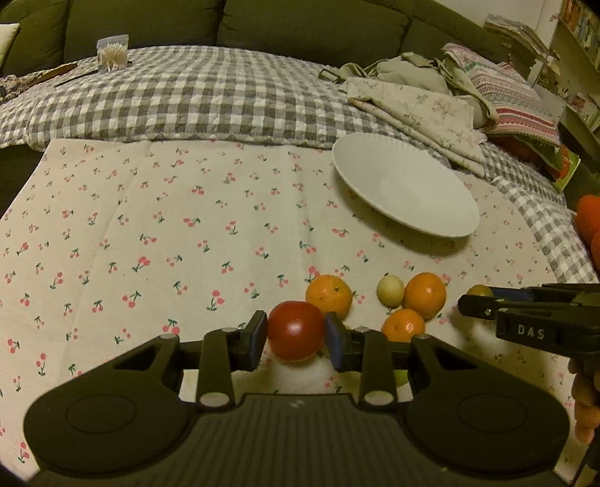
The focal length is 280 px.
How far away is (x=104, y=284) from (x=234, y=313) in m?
0.12

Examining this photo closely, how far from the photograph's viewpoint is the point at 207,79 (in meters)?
0.35

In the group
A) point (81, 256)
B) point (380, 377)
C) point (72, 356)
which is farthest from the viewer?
point (81, 256)

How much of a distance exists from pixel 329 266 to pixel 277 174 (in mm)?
141

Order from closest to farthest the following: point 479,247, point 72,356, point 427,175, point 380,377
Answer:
1. point 380,377
2. point 72,356
3. point 479,247
4. point 427,175

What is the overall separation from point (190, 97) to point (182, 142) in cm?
6.9

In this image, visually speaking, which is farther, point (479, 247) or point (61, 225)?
point (479, 247)

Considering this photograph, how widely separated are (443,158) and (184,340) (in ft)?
1.50

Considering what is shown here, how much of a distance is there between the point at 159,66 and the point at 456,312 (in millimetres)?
590

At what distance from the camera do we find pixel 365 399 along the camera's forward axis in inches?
2.41

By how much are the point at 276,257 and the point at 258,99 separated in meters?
0.25

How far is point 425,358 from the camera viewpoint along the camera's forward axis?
77mm

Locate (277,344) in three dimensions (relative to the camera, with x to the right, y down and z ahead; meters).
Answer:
(-0.010, 0.051, 0.148)

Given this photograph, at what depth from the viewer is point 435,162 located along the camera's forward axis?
37.8 cm

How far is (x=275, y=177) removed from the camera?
0.32 meters

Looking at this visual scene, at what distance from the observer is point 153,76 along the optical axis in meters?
0.33

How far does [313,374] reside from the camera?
18.2cm

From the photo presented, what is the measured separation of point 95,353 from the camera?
0.505 feet

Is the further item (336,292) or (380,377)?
(336,292)

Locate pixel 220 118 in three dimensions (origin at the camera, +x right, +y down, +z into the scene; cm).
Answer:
(-10.3, -18.1, 33.9)

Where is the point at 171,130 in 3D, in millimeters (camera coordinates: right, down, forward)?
(-169, -165, 326)

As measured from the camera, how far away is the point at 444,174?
1.204 ft

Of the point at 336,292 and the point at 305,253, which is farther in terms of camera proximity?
the point at 305,253
